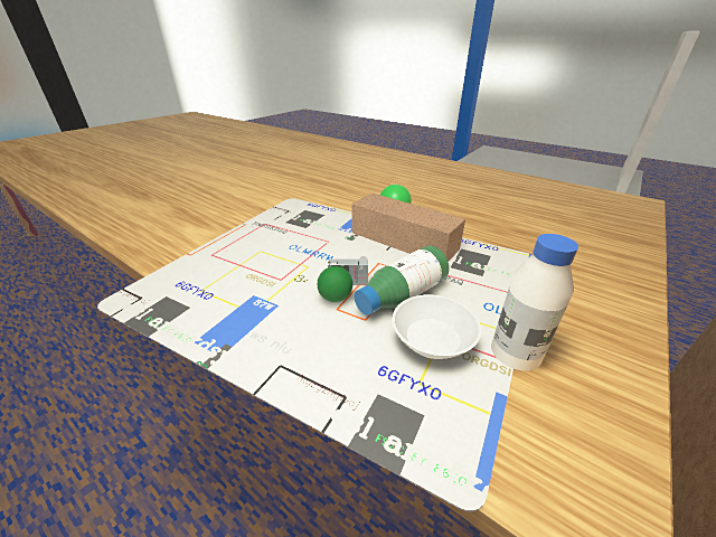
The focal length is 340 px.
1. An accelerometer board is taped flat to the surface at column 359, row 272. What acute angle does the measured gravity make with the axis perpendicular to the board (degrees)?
90
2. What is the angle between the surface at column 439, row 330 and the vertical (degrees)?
90
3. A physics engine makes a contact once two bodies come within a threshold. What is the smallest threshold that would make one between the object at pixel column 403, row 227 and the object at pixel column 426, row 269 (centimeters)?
3.2
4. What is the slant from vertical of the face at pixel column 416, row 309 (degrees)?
36
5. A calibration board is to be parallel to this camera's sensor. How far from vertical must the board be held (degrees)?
34
